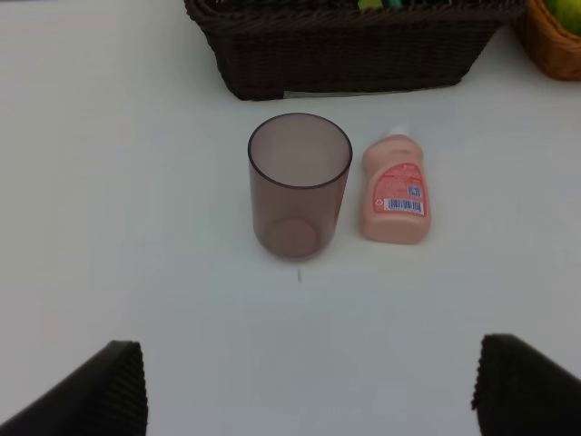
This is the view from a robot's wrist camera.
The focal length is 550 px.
Q: In this photo, which edge of the mauve cup at (300, 153) faces toward the pink bottle at (396, 213): left or right?
A: right
Q: In a frame centered on the mauve cup at (300, 153) with image x pointing right, is the x coordinate of the pink bottle at (396, 213) positive or negative?
A: positive
